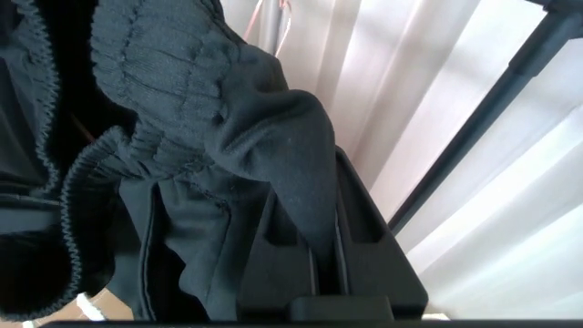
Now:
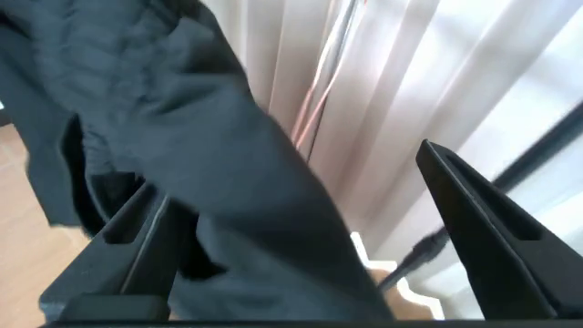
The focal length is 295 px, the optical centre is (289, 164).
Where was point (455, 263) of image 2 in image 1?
[409, 247]
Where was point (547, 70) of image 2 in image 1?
[462, 60]
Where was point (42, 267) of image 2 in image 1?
out of view
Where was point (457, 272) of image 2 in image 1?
[413, 255]
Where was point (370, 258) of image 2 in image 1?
hidden
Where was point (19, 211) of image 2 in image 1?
out of view
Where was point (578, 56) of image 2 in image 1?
[485, 46]
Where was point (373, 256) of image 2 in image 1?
hidden
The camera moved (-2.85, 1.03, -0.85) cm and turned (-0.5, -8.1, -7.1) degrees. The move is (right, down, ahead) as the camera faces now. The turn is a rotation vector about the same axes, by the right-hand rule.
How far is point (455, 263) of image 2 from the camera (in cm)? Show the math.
Same point in image 1: (409, 247)
Lens distortion: small
Corrected for the turn = (409, 247) rotated by (0.5, 8.1, 7.1) degrees = (448, 268)
Disparity in x = 448 - 455 = -7 px, too small to triangulate
Depth by eye ~ 99.8 cm
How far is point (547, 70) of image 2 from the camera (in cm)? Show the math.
Same point in image 1: (462, 60)
Lens distortion: small
Corrected for the turn = (462, 60) rotated by (0.5, 8.1, 7.1) degrees = (538, 73)
Disparity in x = 538 - 547 = -9 px, too small to triangulate
Depth by eye ~ 55.3 cm
